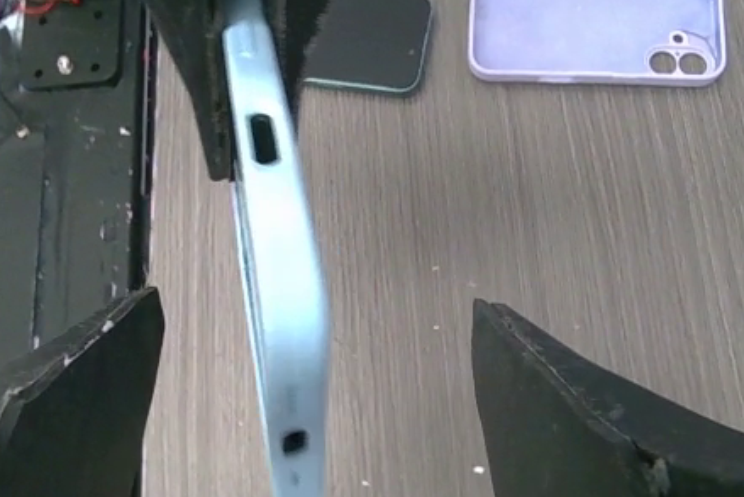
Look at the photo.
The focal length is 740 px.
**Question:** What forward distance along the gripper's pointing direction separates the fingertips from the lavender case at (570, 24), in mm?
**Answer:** Approx. 309 mm

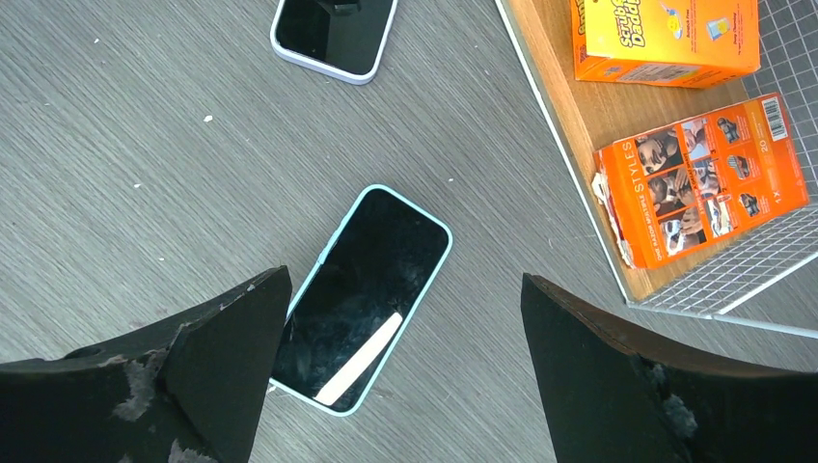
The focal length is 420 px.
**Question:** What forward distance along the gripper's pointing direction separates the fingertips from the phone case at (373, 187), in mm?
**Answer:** Approx. 127 mm

